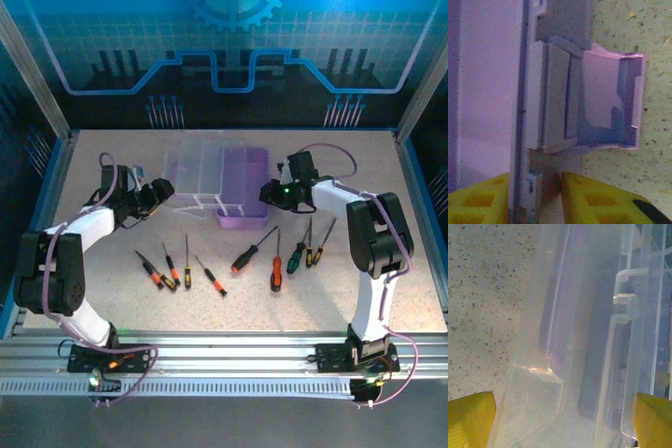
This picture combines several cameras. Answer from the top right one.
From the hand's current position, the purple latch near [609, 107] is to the right.
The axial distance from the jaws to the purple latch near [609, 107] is 3.0 cm.
